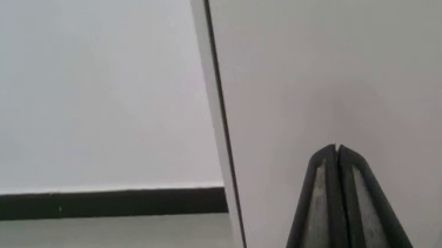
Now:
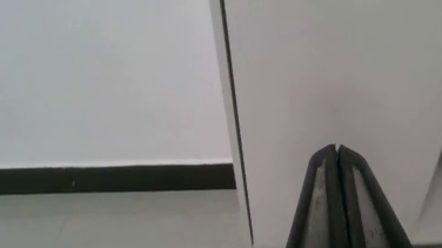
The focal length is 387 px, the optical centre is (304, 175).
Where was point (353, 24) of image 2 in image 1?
[360, 59]
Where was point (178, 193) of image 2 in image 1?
[171, 218]
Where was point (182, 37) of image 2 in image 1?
[172, 57]
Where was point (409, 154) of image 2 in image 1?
[422, 194]
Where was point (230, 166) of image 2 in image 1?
[223, 187]
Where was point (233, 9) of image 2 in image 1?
[219, 46]
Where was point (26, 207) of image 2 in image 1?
[9, 235]
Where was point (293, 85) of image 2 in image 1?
[291, 126]
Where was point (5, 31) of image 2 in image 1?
out of view
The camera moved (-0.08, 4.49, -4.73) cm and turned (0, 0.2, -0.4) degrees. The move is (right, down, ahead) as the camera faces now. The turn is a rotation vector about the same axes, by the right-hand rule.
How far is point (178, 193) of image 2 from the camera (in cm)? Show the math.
Match in image 1: (171, 218)
Lens distortion: small
Corrected for the turn = (171, 218) rotated by (0, -0.2, 0.4) degrees = (169, 217)
Disparity in y = 217 - 193 = 24 px
Pixels from centre = 217 - 175 = 42 px
Depth = (focal length × move down - pixels from centre × move ahead) / disparity = (387 × 4.49 - 42 × (-4.73)) / 24 = (1737.63 - (-198.66)) / 24 = 1936.29 / 24 = 80.7 cm
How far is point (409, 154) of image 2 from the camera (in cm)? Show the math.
Match in image 1: (422, 194)
Lens distortion: small
Corrected for the turn = (422, 194) rotated by (0, -0.2, 0.4) degrees = (420, 195)
Disparity in y = 195 - 154 = 41 px
Pixels from centre = 195 - 175 = 20 px
Depth = (focal length × move down - pixels from centre × move ahead) / disparity = (387 × 4.49 - 20 × (-4.73)) / 41 = (1737.63 - (-94.6)) / 41 = 1832.23 / 41 = 44.7 cm
